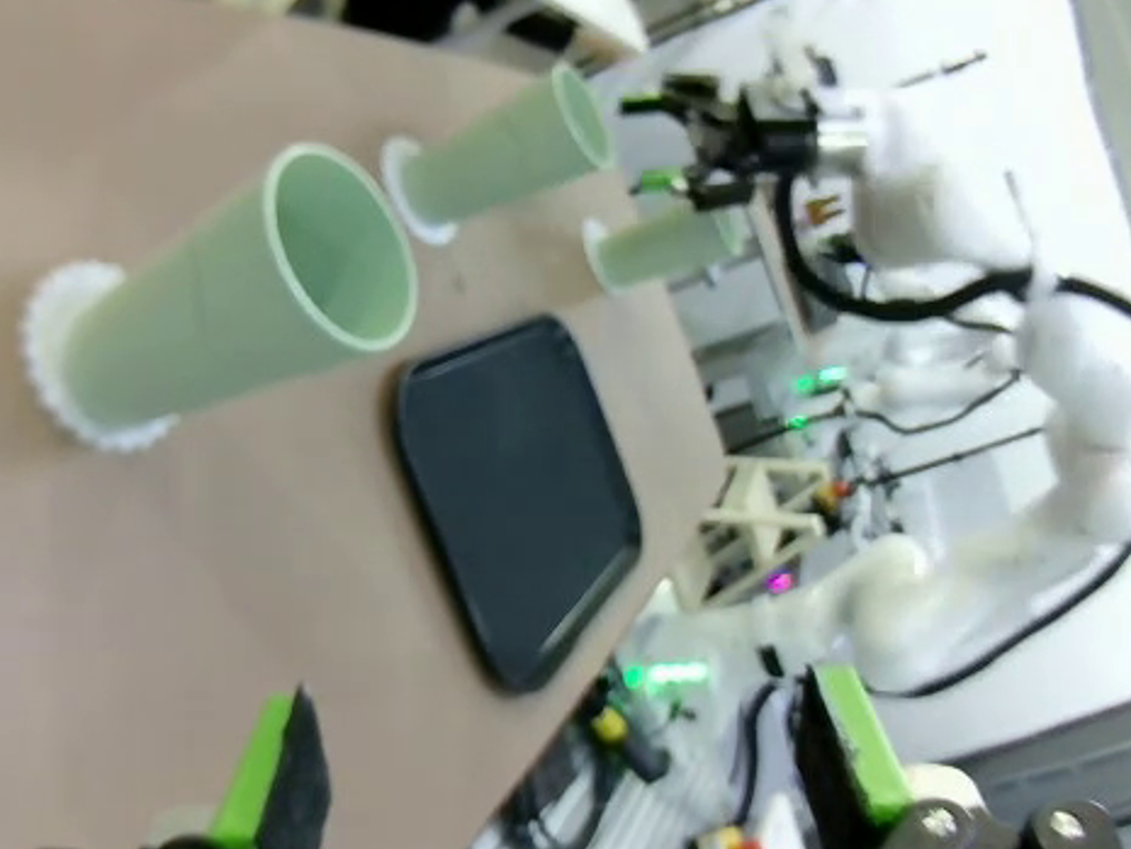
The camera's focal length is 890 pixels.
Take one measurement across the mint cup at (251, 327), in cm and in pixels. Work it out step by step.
True span ≈ 7.1 cm
Edges: (181, 240), (290, 376)
Span in the image = sqrt((290 - 181)^2 + (376 - 240)^2) = 174 px
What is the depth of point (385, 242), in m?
0.380
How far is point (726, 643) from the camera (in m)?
1.094
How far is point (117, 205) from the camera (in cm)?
45.0
